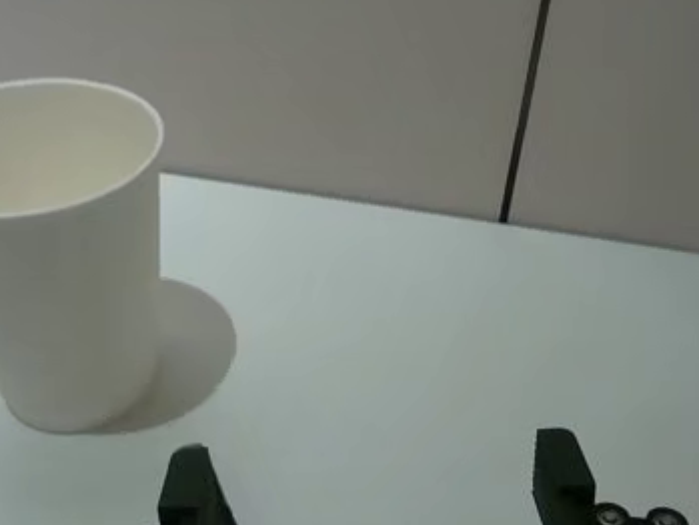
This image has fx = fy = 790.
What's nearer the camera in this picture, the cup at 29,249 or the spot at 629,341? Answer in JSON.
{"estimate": "cup at 29,249"}
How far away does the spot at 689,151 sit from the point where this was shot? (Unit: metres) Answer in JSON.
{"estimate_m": 0.371}
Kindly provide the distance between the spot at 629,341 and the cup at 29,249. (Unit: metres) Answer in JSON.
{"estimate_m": 0.256}
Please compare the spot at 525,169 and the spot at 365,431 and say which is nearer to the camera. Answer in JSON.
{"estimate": "spot at 365,431"}
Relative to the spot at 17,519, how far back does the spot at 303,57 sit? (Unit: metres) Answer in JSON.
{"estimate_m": 0.094}
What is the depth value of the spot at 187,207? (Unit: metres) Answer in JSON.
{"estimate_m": 0.430}
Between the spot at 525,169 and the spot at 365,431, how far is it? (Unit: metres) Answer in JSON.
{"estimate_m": 0.162}
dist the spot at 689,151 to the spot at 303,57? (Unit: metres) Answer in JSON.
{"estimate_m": 0.191}
